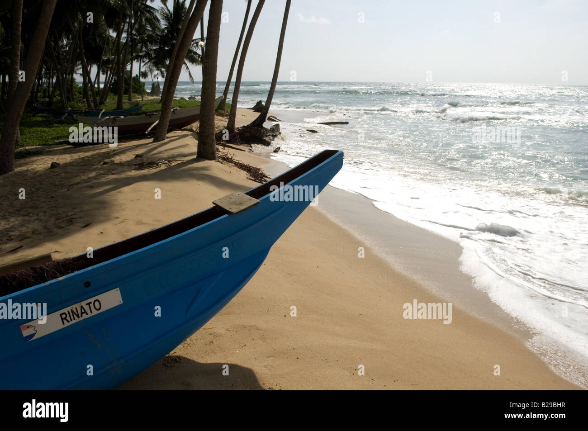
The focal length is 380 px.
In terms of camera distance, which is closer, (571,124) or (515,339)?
(515,339)

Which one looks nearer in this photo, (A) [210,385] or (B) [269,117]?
(A) [210,385]

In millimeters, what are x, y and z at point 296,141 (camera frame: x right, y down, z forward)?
(118, -3492, 17922)

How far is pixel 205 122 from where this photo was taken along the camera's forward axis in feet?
31.6

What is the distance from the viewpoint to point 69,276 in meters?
2.07

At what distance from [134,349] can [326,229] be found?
4.77m

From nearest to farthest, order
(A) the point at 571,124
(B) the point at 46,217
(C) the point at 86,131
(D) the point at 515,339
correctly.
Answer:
(D) the point at 515,339
(B) the point at 46,217
(C) the point at 86,131
(A) the point at 571,124

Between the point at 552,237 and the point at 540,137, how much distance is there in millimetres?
16219

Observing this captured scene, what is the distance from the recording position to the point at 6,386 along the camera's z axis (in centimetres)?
204

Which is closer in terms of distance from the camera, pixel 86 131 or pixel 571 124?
pixel 86 131

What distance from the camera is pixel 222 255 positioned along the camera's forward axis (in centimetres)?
279

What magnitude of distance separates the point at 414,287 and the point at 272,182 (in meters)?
2.80

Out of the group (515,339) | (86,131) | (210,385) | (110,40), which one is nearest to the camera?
(210,385)

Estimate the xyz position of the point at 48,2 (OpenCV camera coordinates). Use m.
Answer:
(-5.11, -4.44, 7.86)

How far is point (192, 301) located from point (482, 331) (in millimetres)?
3356

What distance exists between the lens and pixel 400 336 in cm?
388

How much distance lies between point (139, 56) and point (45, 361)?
42.5 metres

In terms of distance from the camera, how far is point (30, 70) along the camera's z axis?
833 centimetres

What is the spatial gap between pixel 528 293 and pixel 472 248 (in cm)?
140

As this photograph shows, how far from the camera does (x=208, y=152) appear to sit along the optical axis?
973 centimetres

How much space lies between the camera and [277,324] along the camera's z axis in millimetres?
3668

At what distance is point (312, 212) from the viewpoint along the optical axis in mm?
7770

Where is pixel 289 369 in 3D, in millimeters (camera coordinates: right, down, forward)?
(-35, 1245, 3055)
